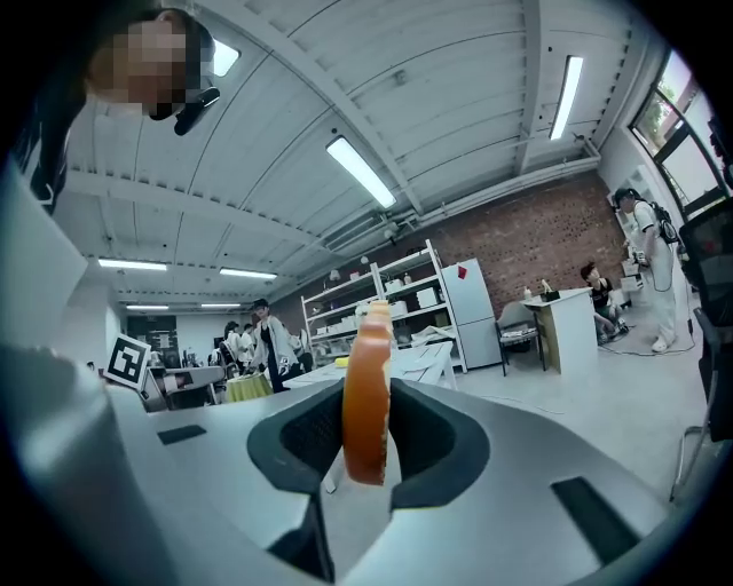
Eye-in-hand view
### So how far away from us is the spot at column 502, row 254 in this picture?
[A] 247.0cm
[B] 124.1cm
A

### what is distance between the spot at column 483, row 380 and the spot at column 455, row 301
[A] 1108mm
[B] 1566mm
A

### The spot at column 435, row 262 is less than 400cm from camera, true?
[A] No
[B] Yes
B

